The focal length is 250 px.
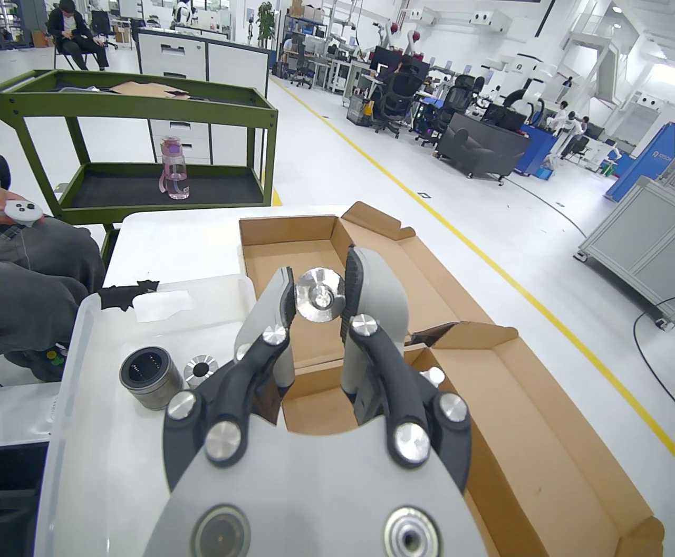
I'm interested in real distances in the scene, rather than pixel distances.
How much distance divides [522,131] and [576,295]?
8.780 feet

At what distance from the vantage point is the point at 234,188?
1.066 metres

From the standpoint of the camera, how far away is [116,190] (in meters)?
0.897

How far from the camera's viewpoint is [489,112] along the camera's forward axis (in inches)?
117.98

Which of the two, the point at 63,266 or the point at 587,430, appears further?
the point at 63,266

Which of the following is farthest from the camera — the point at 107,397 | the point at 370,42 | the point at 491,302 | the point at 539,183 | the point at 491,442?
the point at 370,42

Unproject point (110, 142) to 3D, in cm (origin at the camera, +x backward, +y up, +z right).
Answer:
(-203.7, 106.8, -188.2)

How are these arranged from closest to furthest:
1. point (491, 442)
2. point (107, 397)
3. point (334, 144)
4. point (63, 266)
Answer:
point (491, 442) → point (107, 397) → point (63, 266) → point (334, 144)

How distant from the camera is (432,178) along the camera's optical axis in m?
2.899

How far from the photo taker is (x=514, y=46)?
174.62 inches

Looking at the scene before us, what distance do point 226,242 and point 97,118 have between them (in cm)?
313.3

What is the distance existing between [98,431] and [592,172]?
922.5 cm

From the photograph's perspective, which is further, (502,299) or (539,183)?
(539,183)

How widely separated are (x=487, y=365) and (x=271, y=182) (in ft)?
2.706

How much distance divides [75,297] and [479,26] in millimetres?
7509

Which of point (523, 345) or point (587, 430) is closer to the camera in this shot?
point (587, 430)

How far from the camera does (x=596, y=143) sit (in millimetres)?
5572

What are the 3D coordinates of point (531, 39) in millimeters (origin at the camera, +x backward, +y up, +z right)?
(-4220, 4292, 3801)

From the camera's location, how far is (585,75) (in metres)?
4.392

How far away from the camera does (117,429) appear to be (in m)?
0.280

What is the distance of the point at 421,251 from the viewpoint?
2.153ft

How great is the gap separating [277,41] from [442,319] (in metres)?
6.832

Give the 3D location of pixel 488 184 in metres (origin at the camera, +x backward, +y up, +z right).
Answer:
(-3.234, 1.099, 2.093)
